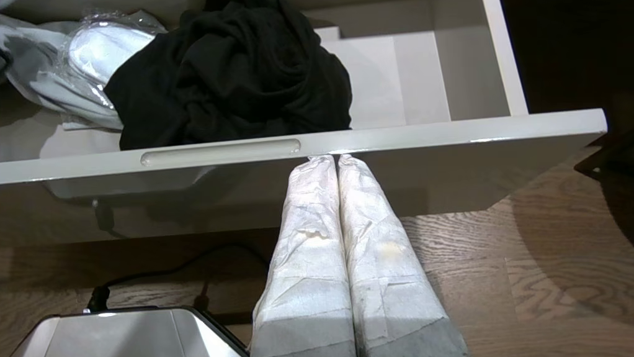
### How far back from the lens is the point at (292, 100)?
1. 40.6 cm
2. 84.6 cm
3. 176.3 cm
1.

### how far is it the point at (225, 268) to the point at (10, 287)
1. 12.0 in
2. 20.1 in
2.

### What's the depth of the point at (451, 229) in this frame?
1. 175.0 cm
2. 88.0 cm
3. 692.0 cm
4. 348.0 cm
2.

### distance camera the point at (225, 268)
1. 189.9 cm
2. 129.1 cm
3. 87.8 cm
3.

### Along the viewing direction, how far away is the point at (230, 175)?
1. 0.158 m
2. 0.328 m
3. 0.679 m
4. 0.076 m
2.

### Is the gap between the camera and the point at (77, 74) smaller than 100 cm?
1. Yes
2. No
1.

